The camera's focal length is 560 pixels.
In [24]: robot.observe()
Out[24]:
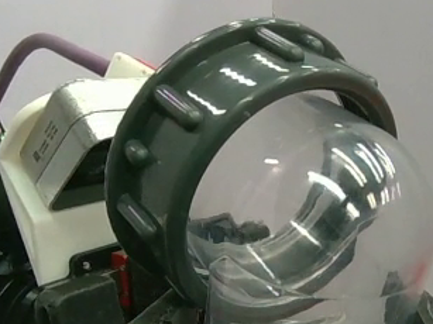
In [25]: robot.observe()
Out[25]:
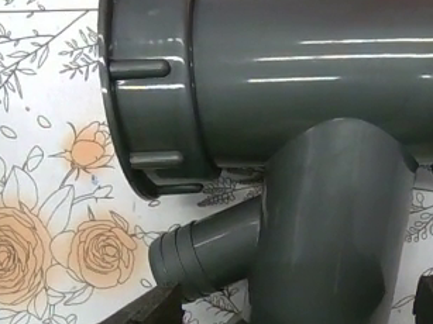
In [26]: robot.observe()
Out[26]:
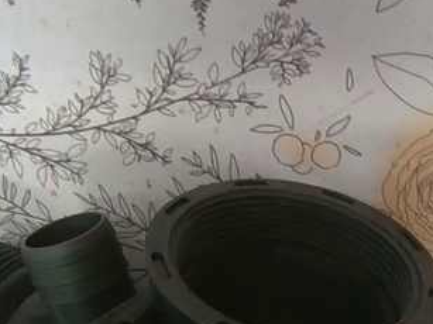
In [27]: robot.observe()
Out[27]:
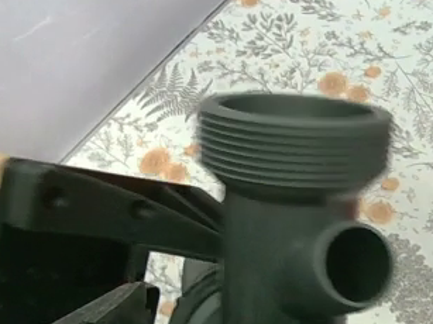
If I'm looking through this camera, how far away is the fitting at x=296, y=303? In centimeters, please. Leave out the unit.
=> 15.6
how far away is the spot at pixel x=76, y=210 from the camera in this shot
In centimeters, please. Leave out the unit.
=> 20.3
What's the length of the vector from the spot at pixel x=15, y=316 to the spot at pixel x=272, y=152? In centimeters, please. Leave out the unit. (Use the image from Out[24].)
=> 16.1
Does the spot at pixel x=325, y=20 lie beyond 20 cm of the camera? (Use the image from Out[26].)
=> No.
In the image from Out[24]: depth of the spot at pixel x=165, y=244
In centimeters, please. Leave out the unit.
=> 10.4
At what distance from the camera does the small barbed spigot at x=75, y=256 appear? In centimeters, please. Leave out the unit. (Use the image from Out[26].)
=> 13.8
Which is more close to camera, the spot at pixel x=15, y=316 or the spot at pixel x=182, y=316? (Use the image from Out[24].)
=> spot at pixel x=182, y=316
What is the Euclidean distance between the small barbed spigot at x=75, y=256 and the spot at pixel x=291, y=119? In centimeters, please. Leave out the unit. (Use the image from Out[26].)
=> 6.6
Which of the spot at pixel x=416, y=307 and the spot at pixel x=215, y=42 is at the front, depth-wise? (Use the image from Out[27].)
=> spot at pixel x=416, y=307
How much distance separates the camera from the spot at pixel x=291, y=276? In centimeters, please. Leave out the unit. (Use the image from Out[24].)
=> 9.9
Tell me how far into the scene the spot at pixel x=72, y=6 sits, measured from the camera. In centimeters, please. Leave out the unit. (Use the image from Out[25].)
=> 22.0
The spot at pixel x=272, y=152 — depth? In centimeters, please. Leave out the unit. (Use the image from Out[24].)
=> 10.7
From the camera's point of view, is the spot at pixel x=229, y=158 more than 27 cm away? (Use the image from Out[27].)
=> No.
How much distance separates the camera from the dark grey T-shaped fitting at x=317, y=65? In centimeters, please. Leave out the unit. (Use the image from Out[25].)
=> 13.7
